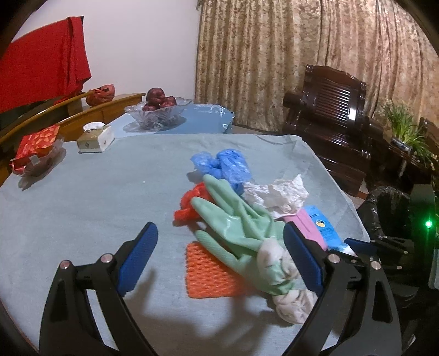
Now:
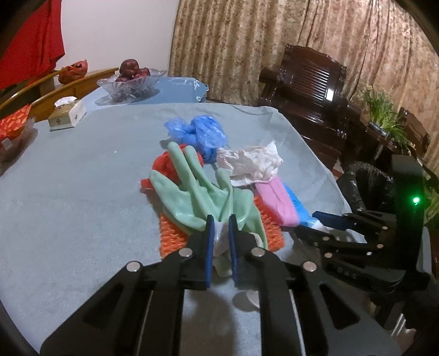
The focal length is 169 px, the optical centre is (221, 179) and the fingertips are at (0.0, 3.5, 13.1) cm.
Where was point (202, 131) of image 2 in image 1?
[227, 166]
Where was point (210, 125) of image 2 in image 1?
[234, 160]
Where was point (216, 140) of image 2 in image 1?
[240, 175]
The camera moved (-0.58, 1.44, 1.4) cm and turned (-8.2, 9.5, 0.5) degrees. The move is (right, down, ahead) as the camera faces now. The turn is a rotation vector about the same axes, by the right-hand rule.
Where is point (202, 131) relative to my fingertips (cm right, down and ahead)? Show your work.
Same point in image 1: (227, 166)
Lens distortion: too large to triangulate
Estimated depth ≈ 25.5 cm
Right of the camera ≈ -2.8 cm
Down from the camera ≈ -7.6 cm
Offset = (right, down, depth) − fingertips = (-2.8, -7.6, 25.5) − (0.0, 3.5, 13.1) = (-2.8, -11.1, 12.4) cm
Between the fingers? no
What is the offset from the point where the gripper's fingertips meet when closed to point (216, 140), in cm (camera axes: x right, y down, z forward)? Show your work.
Same point in image 1: (240, 175)
Lens distortion: small
With the camera's turn undone = (240, 175) rotated by (8.2, -9.5, -0.5) degrees = (212, 151)
Disparity in y = 151 − 140 = 11 px
Pixels from centre = 151 − 179 = -28 px
Depth = (focal length × move down − pixels from centre × move ahead) / disparity = (169 × 1.44 − (-28) × 1.4) / 11 = (243.36 − (-39.2)) / 11 = 282.56 / 11 = 25.7 cm
Right of the camera = (x − centre x) × depth / focal length = (216 − 221) × 25.7 / 169 = -0.8 cm
Down from the camera = (y − centre y) × depth / focal length = (140 − 179) × 25.7 / 169 = -5.9 cm
Offset = (right, down, depth) − fingertips = (-0.8, -5.9, 25.7) − (0.0, 3.5, 13.1) = (-0.8, -9.4, 12.6) cm
Between the fingers? no
